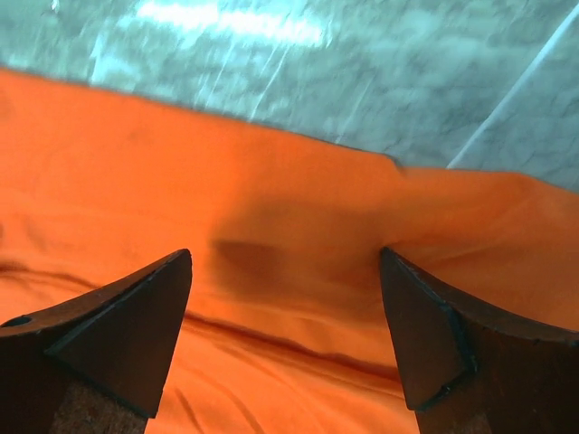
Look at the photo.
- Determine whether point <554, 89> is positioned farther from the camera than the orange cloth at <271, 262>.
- nope
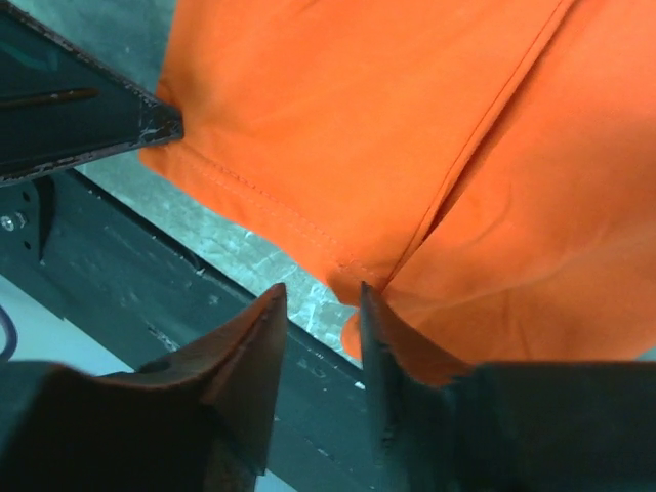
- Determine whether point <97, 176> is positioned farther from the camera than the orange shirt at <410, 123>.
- yep
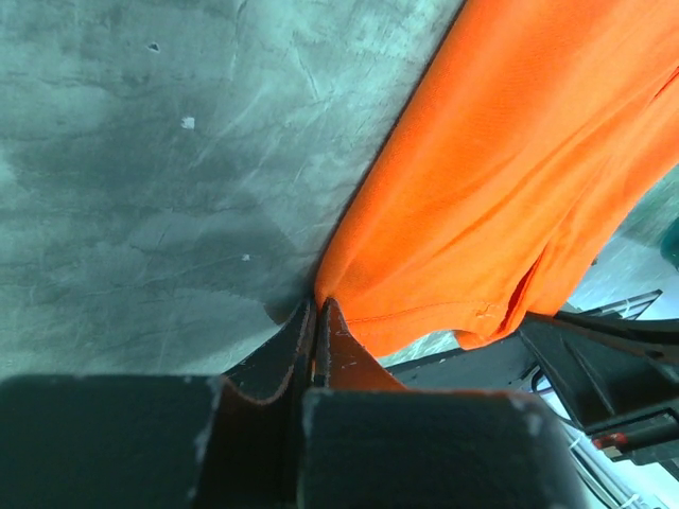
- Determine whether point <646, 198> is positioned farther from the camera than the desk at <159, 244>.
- yep
